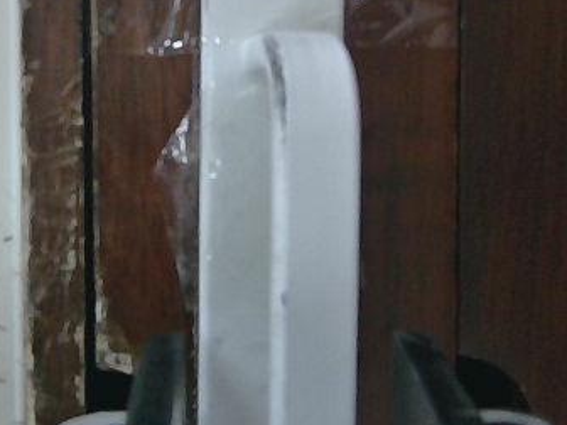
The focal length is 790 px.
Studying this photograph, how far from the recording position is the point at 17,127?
163 millimetres

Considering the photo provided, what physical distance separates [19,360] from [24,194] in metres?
0.036

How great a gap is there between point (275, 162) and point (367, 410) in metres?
0.074

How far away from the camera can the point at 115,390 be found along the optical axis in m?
0.167

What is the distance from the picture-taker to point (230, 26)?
160 millimetres

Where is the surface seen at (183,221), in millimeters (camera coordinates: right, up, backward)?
(-21, -2, -167)

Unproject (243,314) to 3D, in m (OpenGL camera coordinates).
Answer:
(-0.008, -0.021, -0.162)

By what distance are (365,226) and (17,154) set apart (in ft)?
0.253

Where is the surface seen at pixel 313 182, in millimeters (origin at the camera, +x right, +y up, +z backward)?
(5, 5, -134)

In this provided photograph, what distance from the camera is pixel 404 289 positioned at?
0.181 metres

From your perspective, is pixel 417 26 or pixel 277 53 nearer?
pixel 277 53

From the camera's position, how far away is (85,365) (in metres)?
0.165

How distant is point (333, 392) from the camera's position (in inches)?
5.43

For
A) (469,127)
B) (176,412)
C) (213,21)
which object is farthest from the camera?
(469,127)

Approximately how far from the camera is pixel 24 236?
0.162 meters

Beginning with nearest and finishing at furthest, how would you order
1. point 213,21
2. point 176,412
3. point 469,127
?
point 176,412 < point 213,21 < point 469,127

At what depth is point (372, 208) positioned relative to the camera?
177 mm

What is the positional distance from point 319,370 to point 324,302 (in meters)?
0.012

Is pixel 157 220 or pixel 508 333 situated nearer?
pixel 157 220

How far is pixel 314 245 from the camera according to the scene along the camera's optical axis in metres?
0.135

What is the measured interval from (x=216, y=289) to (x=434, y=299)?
0.171 feet

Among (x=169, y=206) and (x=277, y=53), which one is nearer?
(x=277, y=53)

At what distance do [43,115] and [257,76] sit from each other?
0.146ft
